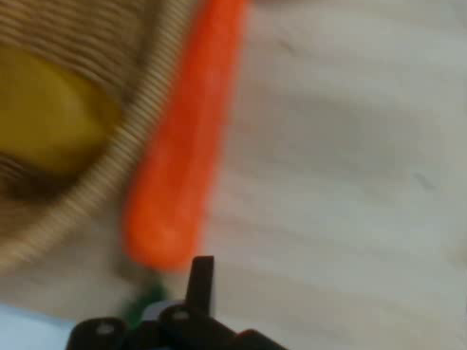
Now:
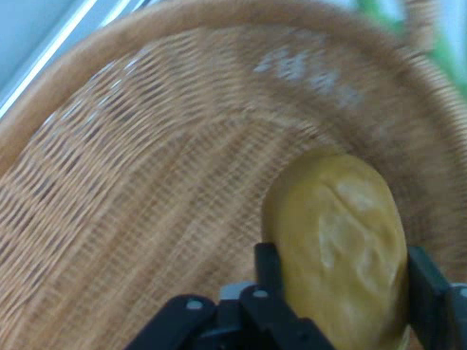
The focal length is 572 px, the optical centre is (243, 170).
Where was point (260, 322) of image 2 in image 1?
on the gripper
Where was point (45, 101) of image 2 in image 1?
out of view
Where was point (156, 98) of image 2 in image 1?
out of view
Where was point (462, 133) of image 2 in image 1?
out of view
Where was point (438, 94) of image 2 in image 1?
out of view
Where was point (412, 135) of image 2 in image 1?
out of view
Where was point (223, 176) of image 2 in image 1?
out of view
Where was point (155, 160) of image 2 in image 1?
out of view
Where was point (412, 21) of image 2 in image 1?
out of view
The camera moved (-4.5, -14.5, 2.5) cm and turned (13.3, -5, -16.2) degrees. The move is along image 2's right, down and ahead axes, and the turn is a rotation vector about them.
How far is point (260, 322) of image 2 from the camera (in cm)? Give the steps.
Same point in image 1: it moves with the camera, so can't triangulate
Depth by eye ≈ 12.1 cm
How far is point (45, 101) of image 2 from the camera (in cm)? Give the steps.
Same point in image 1: out of view, so can't triangulate
Depth by eye ≈ 31.8 cm
